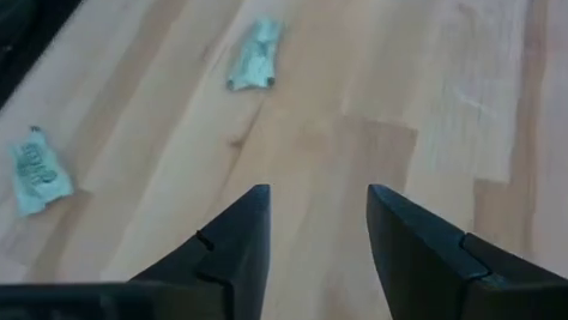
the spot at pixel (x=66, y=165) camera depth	236 mm
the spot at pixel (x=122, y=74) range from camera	261 mm
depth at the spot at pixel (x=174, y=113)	236 mm
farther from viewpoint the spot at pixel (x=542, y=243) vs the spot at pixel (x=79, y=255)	the spot at pixel (x=79, y=255)
